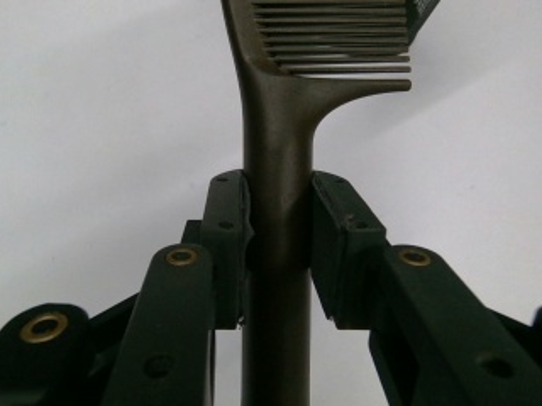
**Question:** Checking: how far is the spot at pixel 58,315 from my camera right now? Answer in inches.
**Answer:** 2.4 inches

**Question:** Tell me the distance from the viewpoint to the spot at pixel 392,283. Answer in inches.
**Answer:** 2.8 inches

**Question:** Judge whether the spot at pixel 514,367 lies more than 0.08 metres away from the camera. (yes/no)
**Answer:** no

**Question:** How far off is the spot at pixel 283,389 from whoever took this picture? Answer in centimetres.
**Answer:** 9.0 centimetres

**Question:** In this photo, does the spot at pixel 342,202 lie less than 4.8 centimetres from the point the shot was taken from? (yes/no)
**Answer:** no

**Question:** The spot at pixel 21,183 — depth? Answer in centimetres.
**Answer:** 19.3 centimetres

